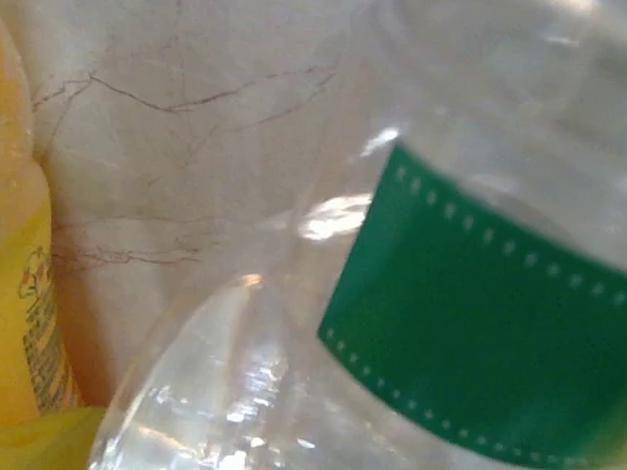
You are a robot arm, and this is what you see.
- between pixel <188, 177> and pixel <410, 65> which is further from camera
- Pixel <188, 177>.
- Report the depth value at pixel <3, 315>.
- 9.1 cm.
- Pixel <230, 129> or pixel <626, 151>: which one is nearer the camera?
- Pixel <626, 151>.
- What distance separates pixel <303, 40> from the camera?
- 8.1 cm.
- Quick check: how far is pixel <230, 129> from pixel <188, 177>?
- 1.4 cm.
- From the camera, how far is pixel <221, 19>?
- 8.4 cm.
